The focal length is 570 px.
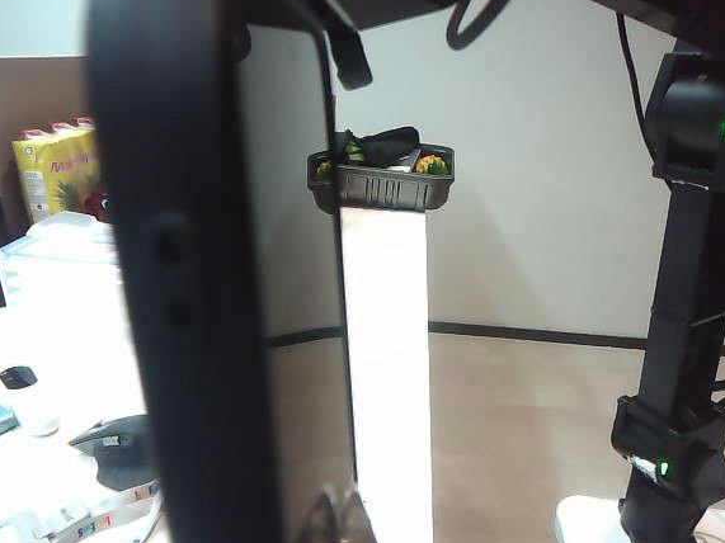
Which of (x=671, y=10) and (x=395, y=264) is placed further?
(x=395, y=264)

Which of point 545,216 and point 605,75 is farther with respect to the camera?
point 545,216

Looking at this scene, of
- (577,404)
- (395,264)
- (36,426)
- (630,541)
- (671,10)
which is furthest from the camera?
(577,404)

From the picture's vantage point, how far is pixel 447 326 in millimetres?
2410

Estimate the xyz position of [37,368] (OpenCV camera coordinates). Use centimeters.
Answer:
(-40.1, 12.0, 72.1)

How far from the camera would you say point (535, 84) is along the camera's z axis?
2030 millimetres

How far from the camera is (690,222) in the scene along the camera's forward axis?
38.1 cm

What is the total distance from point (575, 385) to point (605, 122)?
95.1 cm

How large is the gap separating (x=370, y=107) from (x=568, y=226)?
874 mm

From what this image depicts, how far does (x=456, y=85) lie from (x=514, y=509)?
1.411 m

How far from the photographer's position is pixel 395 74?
208.3cm

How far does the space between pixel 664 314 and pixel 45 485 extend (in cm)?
55.1

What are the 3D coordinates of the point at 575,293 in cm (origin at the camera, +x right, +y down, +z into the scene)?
(85.0, 8.9, 228.2)

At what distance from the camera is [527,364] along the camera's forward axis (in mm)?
2221

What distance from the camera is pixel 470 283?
91.81 inches

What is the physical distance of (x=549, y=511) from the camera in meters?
1.502

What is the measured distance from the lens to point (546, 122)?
81.52 inches
